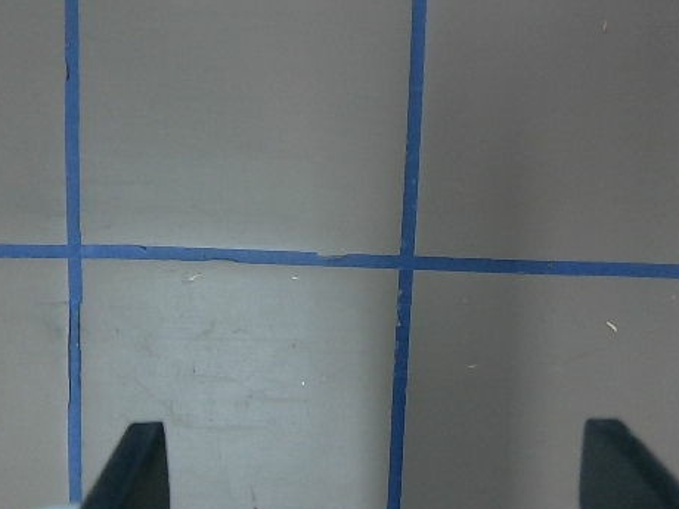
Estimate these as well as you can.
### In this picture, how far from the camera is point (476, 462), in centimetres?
Roughly 50.7 centimetres from the viewpoint.

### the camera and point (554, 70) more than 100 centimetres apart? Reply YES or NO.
NO

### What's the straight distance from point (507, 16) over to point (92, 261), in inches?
Roughly 13.3 inches.

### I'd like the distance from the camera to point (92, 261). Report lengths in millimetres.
Approximately 496 millimetres.

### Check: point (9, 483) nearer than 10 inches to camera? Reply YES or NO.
NO

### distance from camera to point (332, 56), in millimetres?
It's 479 millimetres away.

